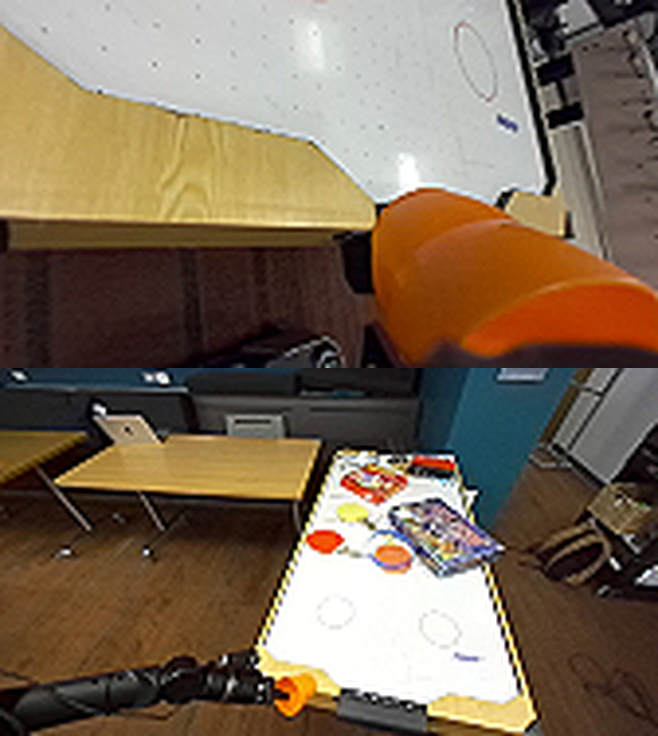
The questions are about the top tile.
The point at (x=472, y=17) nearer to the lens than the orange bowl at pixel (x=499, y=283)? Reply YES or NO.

NO

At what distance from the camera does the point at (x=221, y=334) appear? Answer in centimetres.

96.5 centimetres

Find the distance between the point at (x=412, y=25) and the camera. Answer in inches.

17.0 inches

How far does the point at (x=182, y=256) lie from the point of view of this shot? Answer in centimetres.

94.8 centimetres

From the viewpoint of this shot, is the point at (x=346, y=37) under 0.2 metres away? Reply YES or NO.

NO

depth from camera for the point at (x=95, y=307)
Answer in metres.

0.796 metres

